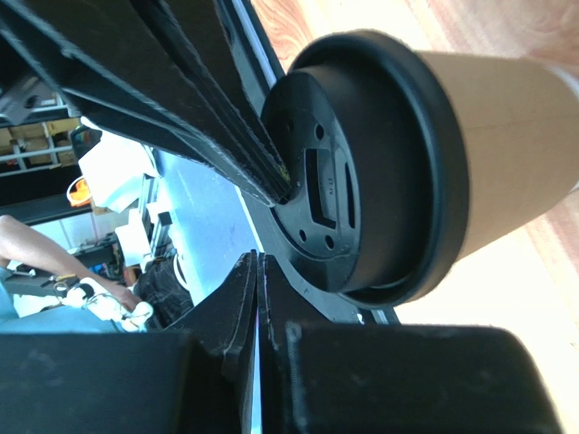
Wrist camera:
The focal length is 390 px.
### Figure out the depth difference between point (380, 26) and the closer point (398, 237)
(Unit: m) Number only.
0.116

### Depth check: which is nearer the camera, point (16, 295) or point (319, 149)?
point (319, 149)

### Please report the distance between the lens and point (49, 275). (Unit: m) Number only.
1.003

### Where along the depth axis is point (166, 208), counting from the camera, in m? Number only.
0.812

### Estimate the camera's range to point (532, 81). (Unit: m) Number only.
0.128

